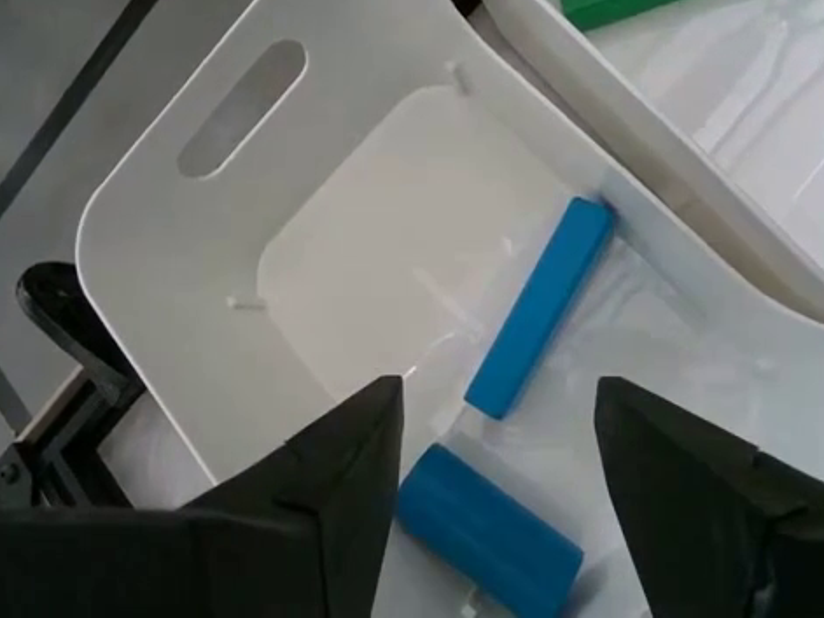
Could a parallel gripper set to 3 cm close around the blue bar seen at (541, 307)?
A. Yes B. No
A. Yes
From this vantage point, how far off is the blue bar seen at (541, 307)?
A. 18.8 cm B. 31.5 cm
A. 18.8 cm
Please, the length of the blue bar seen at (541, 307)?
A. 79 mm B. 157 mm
A. 79 mm
